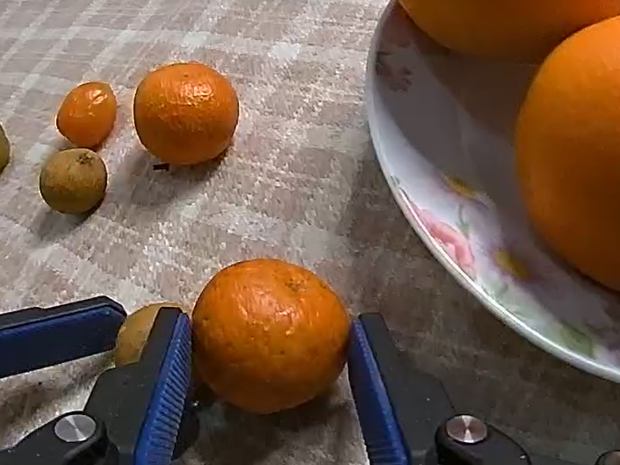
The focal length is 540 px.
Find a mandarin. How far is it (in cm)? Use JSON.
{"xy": [270, 335], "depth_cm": 11.2}
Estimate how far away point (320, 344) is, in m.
0.114
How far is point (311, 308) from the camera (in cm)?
11.6
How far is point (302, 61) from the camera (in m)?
0.210
